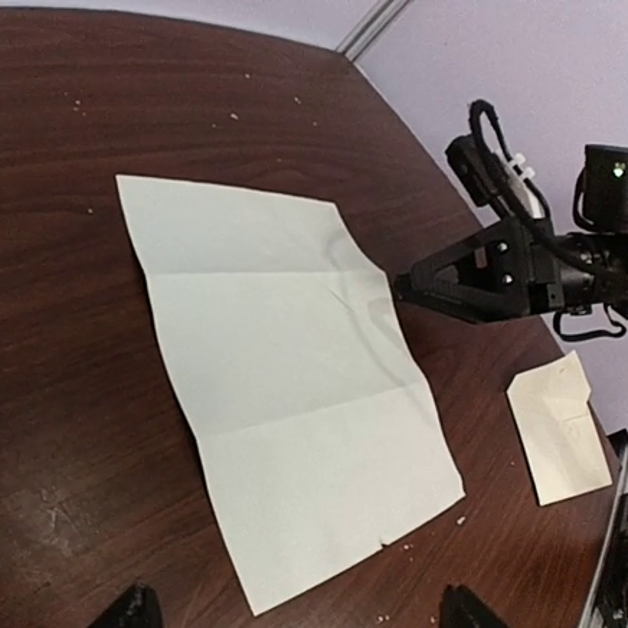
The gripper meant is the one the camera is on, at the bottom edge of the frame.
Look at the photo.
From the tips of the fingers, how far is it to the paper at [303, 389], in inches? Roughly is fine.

7 inches

